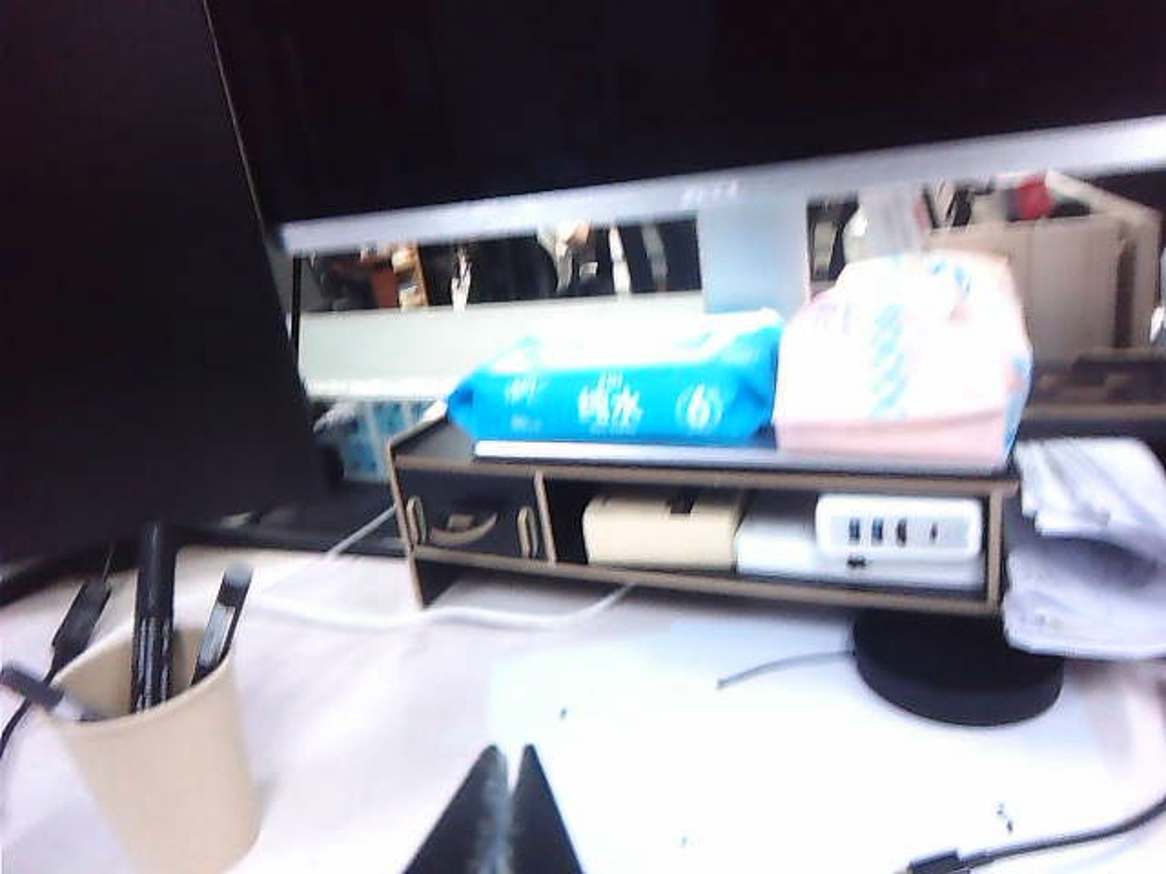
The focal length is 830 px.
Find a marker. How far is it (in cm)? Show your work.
Pixel: (237, 581)
Edge pixels: (204, 676), (241, 565)
Size in pixels = sqrt((241 - 204)**2 + (676 - 565)**2) = 117 px
Actual size ~ 4.9 cm
Distance = focal length * actual size / size in pixels = 830 * 4.9 / 117 = 34.8 cm
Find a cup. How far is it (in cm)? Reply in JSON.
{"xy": [164, 769], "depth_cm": 33.1}
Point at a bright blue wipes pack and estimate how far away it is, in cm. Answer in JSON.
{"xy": [689, 383], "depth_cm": 44.5}
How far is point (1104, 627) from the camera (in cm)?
35.9
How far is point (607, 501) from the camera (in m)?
0.50
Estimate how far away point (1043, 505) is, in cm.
36.9
